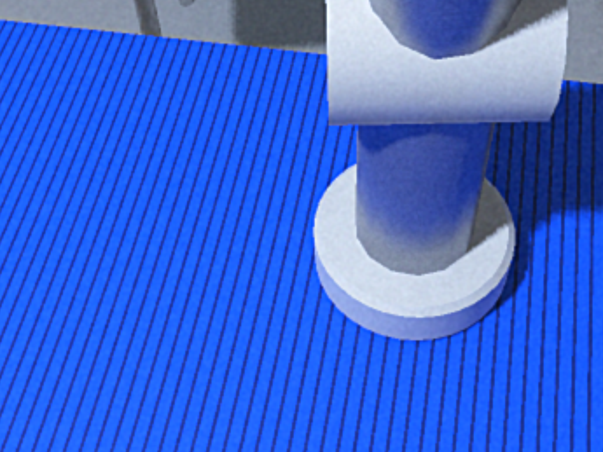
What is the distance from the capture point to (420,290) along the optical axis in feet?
1.728

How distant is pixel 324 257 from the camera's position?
543 mm

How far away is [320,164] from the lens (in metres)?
0.619

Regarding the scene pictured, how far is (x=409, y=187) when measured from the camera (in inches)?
18.34

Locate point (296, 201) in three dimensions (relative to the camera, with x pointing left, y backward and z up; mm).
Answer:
(3, -604, 15)

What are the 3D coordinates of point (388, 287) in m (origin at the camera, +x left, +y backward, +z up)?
(-0.047, -0.529, -0.033)

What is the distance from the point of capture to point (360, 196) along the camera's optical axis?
0.507 m

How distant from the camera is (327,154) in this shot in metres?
0.624

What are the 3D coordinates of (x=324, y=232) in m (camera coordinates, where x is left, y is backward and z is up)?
(-0.013, -0.549, -0.004)

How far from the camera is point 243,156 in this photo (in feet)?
2.052

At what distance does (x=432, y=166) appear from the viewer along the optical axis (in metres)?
0.449

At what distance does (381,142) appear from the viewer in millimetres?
448
